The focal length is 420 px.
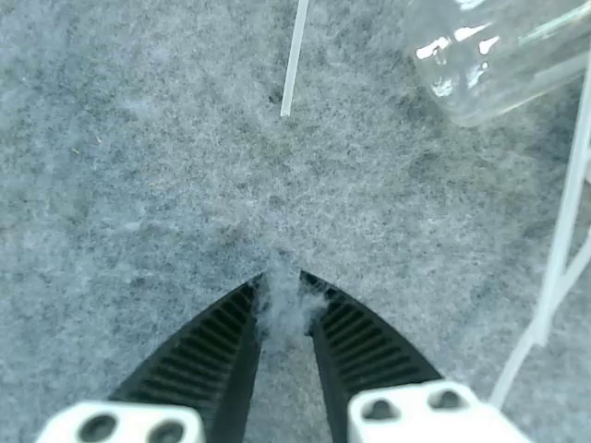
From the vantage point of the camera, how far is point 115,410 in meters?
0.072

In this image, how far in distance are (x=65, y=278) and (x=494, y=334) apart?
0.463ft

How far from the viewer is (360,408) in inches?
2.92

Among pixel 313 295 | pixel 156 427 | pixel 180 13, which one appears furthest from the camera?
pixel 180 13

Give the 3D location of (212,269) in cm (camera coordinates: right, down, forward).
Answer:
(-2.7, 1.6, 13.7)

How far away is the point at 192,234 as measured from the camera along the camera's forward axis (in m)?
0.139

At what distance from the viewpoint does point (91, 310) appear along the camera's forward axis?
14.4cm

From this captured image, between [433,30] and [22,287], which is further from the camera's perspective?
[22,287]

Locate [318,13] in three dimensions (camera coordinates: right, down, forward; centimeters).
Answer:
(0.7, -6.7, 13.5)

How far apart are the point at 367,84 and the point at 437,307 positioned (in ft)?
0.237

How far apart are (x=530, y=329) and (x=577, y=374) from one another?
0.018 meters

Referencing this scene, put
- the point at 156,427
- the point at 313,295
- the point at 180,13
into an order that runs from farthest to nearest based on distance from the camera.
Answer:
the point at 180,13, the point at 313,295, the point at 156,427

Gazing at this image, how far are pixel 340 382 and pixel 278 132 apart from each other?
0.080 meters

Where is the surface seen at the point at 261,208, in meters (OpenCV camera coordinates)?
(-0.011, -0.004, 0.135)

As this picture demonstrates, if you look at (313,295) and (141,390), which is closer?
(141,390)

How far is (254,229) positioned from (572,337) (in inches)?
3.90

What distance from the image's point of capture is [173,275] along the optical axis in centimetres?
13.9

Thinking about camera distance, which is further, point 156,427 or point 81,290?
point 81,290

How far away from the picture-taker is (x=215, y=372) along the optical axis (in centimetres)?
9.1

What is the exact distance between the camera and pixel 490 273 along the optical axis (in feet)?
0.406

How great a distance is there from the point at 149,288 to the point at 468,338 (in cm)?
10.3

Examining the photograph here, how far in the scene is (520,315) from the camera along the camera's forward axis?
0.122 meters

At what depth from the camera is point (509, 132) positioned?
12.4 centimetres
